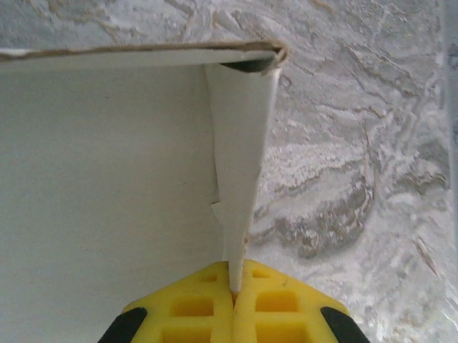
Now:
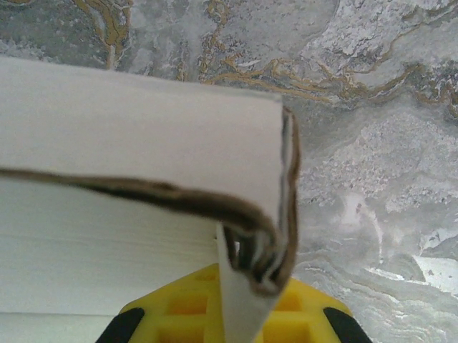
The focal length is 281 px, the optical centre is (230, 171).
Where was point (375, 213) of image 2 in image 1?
hidden
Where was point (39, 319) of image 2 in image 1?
out of view
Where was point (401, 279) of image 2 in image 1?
out of view
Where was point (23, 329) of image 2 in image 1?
out of view
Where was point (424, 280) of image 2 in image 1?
out of view
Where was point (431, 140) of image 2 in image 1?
[290, 268]
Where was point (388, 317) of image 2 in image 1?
out of view
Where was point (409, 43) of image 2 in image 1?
[278, 206]
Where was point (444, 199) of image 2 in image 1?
hidden
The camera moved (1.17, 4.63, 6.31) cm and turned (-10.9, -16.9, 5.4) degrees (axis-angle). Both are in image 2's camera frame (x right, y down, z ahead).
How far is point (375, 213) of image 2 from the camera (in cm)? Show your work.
Match in image 1: hidden, so can't triangulate
Depth ~ 15.1 cm
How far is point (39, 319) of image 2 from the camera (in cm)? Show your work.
Match in image 1: out of view, so can't triangulate
Depth ~ 13.2 cm
